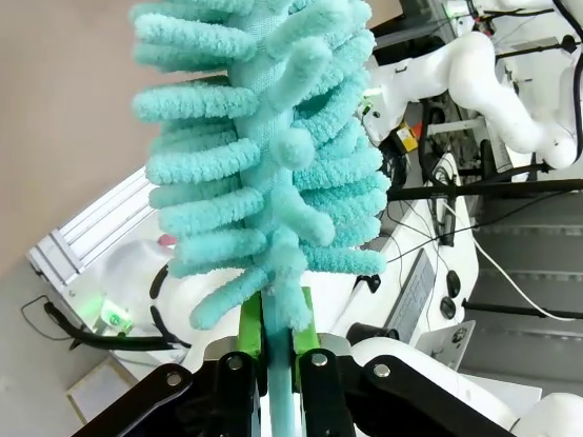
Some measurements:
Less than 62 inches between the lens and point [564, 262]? no
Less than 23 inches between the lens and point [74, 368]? no
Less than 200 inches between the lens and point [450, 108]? yes
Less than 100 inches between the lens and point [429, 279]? yes
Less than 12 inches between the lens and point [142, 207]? no
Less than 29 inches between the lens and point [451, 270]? no
